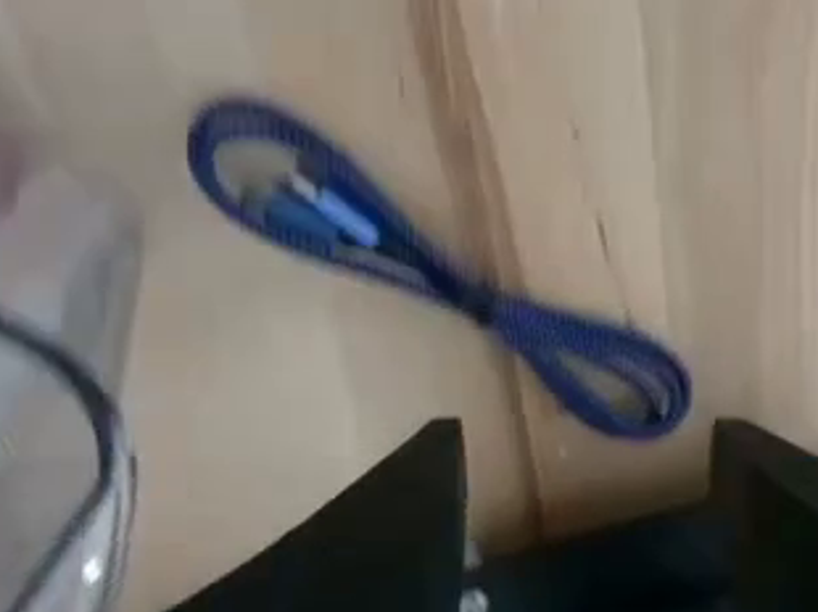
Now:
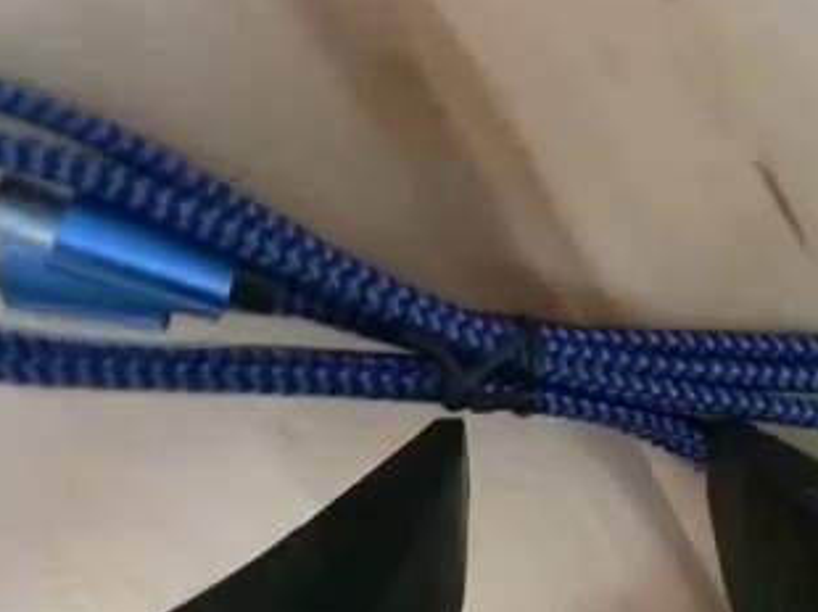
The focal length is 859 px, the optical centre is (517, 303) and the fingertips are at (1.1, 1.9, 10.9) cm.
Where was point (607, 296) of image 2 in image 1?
[519, 265]
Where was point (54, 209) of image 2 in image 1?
[318, 185]
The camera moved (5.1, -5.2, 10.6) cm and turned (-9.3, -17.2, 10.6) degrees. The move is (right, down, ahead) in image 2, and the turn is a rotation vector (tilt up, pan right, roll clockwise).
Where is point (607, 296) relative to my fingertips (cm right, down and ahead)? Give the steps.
Match in image 1: (519, 265)
Lens distortion: small
Without the rotation = (519, 265) rotated by (9.3, 17.2, -10.6) degrees = (766, 93)
Shift in y = 93 - 296 = -203 px
Pixels from centre = 93 - 303 = -210 px
Depth = (focal length · move down - pixels from centre · move ahead) / shift = (859 · (-5.2) - (-210) · 10.6) / (-203) = (-4466.8 - (-2226)) / (-203) = -2240.8 / (-203) = 11.0 cm
Right of the camera = (x - centre x) · depth / focal length = (607 - 517) · 11.0 / 859 = 1.2 cm
Down from the camera = (y - centre y) · depth / focal length = (296 - 303) · 11.0 / 859 = -0.1 cm
From the fingertips = (right, down, depth) - fingertips = (1.2, -0.1, 11.0) - (1.1, 1.9, 10.9) = (0.1, -2.0, 0.1) cm
If I closed now, would that point be between the fingertips? maybe
